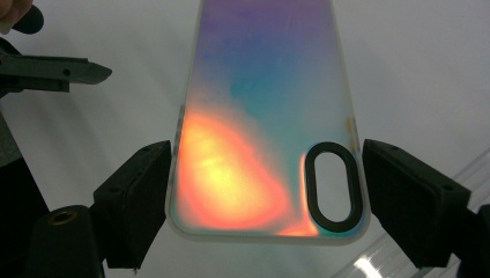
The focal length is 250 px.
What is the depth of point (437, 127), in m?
0.23
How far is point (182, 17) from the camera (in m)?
0.27
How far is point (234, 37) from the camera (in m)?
0.11
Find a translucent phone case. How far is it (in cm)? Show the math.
Location: (267, 117)
Edges: (182, 121), (353, 121)
Apparent size = 353 − 182 = 171 px
Actual size ≈ 5.9 cm
Depth = focal length × actual size / apparent size = 250 × 5.9 / 171 = 8.6 cm
